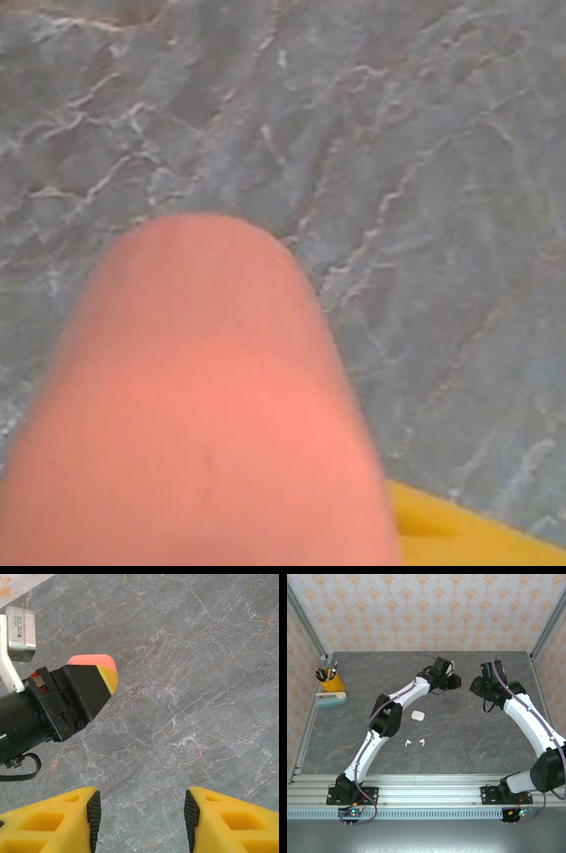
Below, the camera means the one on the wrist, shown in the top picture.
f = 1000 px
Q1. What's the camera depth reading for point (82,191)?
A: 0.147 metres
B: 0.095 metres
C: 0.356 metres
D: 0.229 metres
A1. A

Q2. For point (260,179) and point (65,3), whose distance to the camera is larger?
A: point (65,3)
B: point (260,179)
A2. B

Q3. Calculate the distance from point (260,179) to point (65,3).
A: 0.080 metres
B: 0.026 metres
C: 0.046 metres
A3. C

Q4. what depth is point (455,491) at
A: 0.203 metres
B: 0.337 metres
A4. A

